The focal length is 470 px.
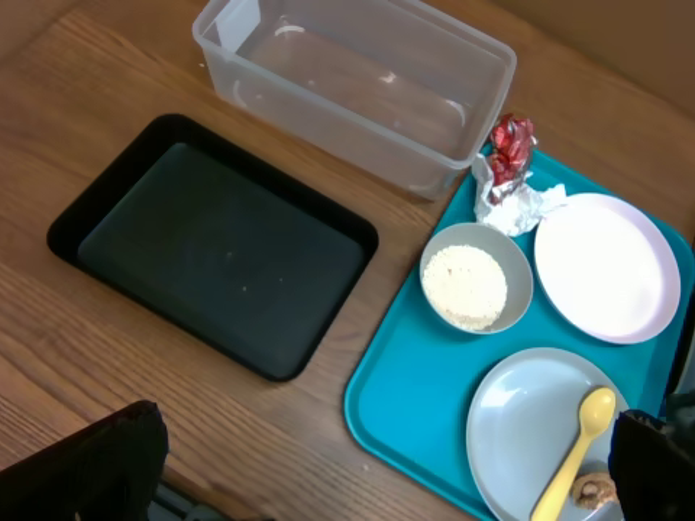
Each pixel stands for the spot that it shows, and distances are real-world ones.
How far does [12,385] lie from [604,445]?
568 mm

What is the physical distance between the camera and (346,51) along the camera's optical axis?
61.5 centimetres

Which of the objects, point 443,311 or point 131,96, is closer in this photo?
point 443,311

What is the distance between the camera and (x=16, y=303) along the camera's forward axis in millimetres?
467

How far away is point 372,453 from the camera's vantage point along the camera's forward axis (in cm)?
43.1

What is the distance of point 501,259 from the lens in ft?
1.656

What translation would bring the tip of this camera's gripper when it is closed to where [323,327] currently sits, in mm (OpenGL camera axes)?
(-31, -34, -387)

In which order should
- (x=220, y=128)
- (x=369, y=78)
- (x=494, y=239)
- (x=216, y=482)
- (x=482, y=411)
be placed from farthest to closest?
(x=369, y=78), (x=220, y=128), (x=494, y=239), (x=482, y=411), (x=216, y=482)

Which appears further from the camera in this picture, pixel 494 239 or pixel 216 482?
pixel 494 239

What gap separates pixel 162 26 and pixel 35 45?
0.140m

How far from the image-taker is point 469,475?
0.444 meters

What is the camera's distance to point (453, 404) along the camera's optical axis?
18.38 inches

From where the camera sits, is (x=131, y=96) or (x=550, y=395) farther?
(x=131, y=96)

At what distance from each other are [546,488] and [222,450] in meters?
0.312

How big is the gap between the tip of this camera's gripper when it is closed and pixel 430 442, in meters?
0.392

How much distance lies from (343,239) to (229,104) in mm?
216

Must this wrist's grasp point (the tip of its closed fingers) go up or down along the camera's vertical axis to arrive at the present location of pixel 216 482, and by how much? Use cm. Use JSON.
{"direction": "down", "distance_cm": 16.4}

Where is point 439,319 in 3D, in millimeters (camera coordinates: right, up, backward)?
(98, -62, -493)

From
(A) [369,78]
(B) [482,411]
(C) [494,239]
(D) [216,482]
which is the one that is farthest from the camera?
(A) [369,78]

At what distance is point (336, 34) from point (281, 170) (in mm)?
206

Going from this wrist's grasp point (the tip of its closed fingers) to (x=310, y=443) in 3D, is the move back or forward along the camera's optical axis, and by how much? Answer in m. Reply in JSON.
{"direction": "forward", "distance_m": 0.350}

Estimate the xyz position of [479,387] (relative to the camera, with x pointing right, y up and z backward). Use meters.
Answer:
(0.133, -0.127, -0.461)

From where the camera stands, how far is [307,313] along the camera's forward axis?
0.487m

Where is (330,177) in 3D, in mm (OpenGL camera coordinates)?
(-18, 96, -549)

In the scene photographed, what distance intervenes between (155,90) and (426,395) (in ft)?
1.509

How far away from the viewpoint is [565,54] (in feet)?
2.182

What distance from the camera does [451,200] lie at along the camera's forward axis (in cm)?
55.2
